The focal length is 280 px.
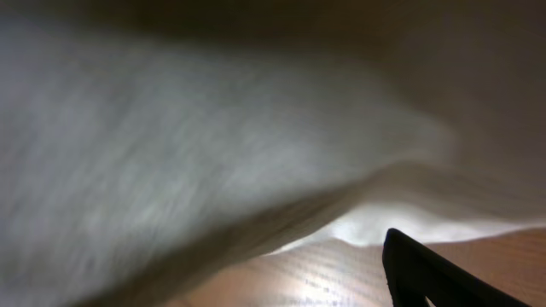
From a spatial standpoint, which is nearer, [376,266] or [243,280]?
[376,266]

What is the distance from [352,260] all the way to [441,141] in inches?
4.93

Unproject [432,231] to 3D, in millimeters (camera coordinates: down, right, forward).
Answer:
(64, 130, 221)

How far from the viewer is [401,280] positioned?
84 millimetres

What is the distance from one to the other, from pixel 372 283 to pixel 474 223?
95 mm

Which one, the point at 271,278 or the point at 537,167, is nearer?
the point at 537,167

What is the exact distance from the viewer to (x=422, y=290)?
0.074 m

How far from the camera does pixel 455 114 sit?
22.0cm

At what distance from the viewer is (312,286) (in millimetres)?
256

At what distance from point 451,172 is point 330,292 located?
0.146 meters

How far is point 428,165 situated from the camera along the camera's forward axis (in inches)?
8.76

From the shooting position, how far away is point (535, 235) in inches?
7.85

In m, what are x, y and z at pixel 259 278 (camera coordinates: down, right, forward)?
(0.127, -0.011, 0.277)

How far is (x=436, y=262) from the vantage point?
0.070m

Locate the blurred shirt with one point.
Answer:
(195,128)

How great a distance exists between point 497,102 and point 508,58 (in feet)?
0.111

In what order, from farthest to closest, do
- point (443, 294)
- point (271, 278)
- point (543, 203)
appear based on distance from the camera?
point (271, 278), point (543, 203), point (443, 294)

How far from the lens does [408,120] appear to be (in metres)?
0.224
